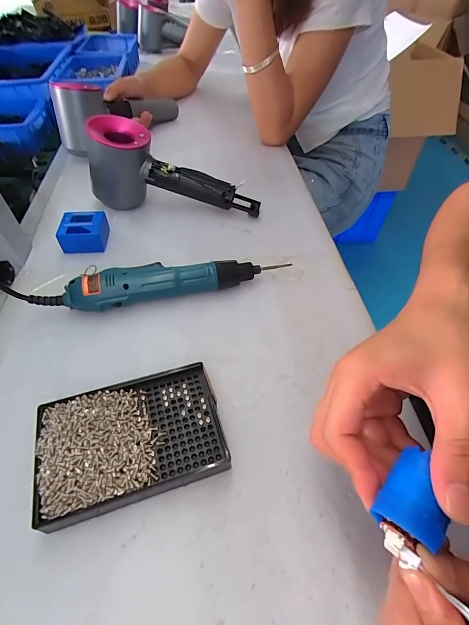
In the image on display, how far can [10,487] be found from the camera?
9.67 inches

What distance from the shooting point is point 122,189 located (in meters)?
0.437

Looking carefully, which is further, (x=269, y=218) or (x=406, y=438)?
(x=269, y=218)

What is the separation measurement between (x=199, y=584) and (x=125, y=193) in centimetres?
43.6

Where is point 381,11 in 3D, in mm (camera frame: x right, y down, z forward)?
(264, -538, 571)

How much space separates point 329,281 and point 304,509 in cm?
25.0

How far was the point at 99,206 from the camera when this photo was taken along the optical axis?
0.459 metres

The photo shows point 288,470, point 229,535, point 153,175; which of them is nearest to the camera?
point 229,535

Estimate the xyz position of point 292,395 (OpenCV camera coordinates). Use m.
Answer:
(0.054, 0.077, 0.296)

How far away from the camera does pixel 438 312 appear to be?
198 mm

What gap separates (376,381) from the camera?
18.2 cm

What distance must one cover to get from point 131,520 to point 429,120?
1.263 m

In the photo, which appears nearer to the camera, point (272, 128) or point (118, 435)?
point (118, 435)

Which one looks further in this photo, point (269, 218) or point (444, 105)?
point (444, 105)

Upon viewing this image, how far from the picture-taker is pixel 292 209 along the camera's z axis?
0.485 meters

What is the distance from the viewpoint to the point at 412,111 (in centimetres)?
97.2

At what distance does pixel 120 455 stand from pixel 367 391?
181 mm

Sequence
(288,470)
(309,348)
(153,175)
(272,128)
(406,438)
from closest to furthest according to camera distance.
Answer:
(406,438), (288,470), (309,348), (153,175), (272,128)

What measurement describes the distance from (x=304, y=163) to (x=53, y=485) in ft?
2.380

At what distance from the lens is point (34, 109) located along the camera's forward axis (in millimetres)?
622

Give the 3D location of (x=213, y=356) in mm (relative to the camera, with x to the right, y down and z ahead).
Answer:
(-22, 45, 322)

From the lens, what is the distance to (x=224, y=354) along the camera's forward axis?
0.324 m

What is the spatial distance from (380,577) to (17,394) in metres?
0.319
